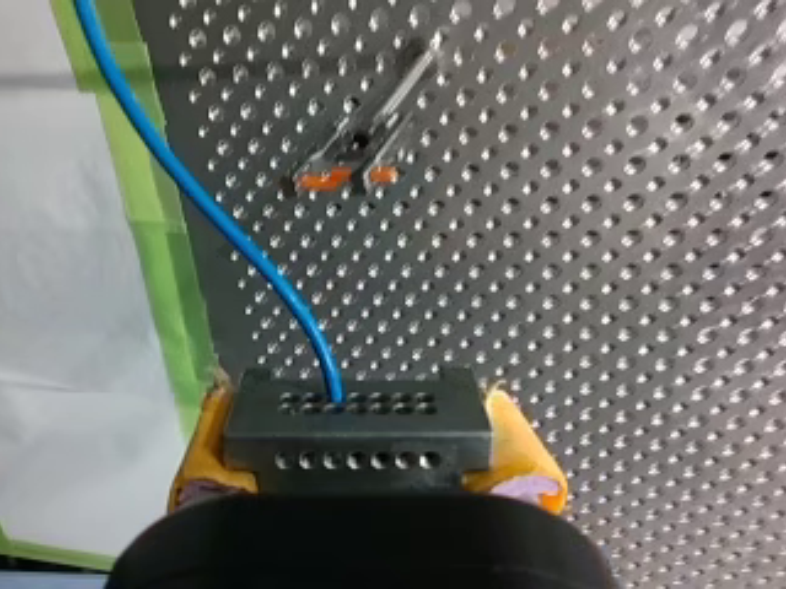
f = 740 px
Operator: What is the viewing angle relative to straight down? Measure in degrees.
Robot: 34
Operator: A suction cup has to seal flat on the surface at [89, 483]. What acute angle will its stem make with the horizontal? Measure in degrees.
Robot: 84
